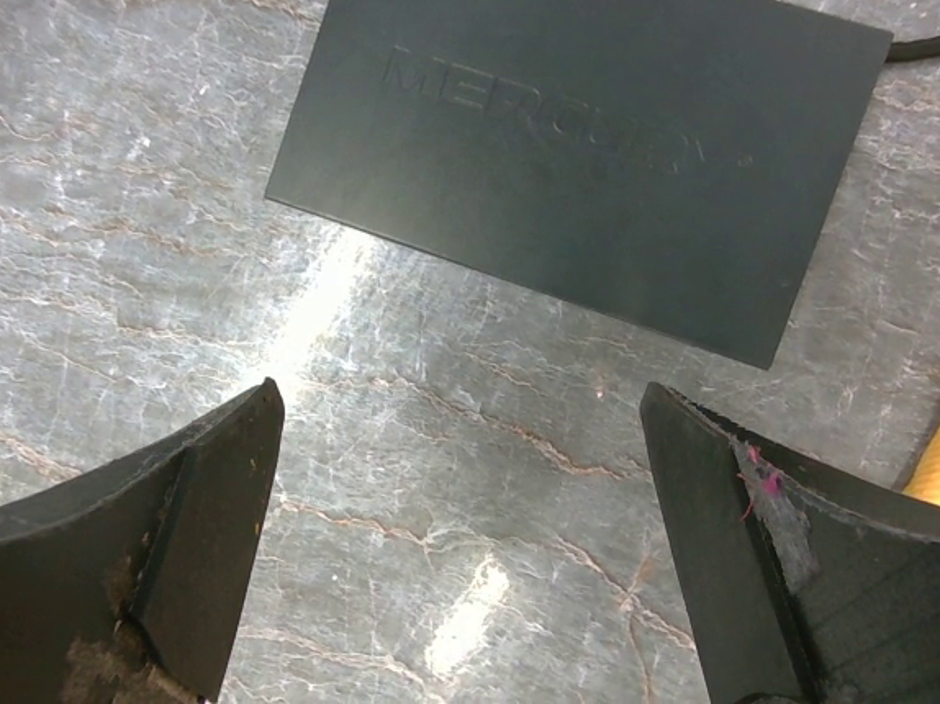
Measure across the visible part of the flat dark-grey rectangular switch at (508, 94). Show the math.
True size ≈ 15.8 cm
Edges: (318, 31), (830, 202)
Size in the image = √((830 − 318)² + (202 − 31)²) = 540 px
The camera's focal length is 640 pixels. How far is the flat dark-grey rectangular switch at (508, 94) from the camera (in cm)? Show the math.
Depth = focal length × true size / size in the image = 640 × 15.8 / 540 = 18.7 cm
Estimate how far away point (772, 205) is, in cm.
17.9
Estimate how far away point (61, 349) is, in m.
0.232
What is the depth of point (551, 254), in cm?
18.7
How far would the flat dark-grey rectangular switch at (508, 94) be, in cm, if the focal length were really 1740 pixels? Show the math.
Depth = focal length × true size / size in the image = 1740 × 15.8 / 540 = 50.9 cm
